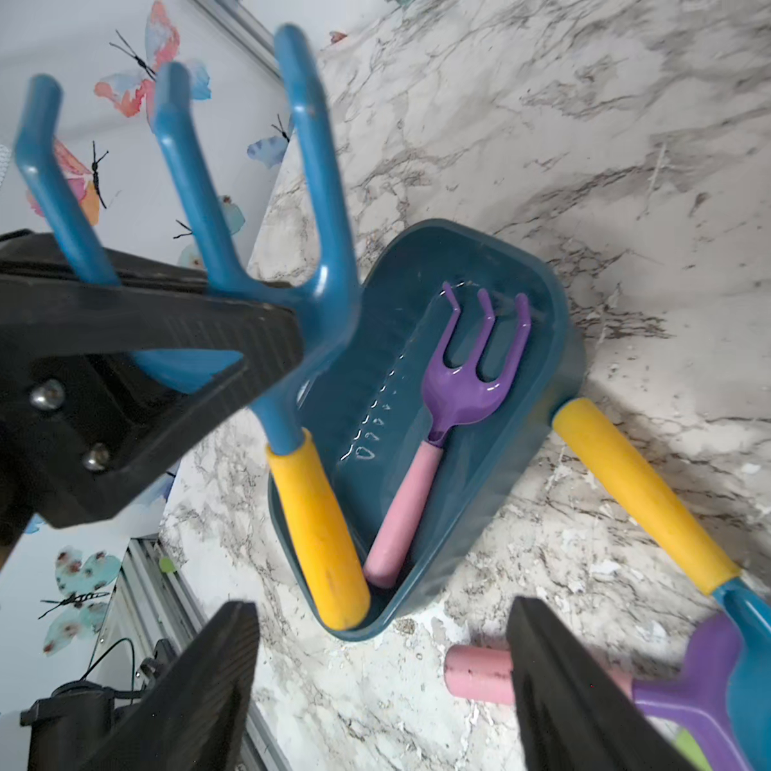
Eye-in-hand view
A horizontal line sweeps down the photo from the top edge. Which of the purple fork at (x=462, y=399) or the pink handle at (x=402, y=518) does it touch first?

The purple fork.

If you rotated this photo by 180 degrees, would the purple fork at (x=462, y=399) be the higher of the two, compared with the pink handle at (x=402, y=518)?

No.

